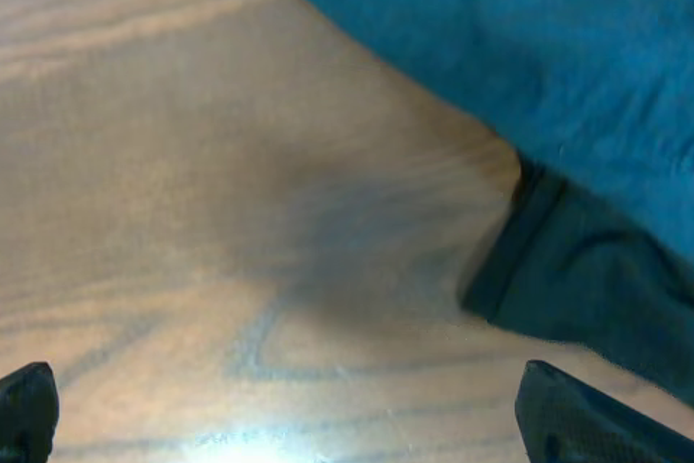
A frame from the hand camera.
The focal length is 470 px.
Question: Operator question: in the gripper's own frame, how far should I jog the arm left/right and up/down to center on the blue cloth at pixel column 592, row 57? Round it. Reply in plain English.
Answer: In the gripper's own frame, pointing the fingers straight at the blue cloth at pixel column 592, row 57 calls for a shift of 6 in to the right and 2 in up.

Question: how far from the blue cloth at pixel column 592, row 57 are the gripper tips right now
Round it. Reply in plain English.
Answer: Distance from the claw tips to the blue cloth at pixel column 592, row 57 is estimated at 9 in.

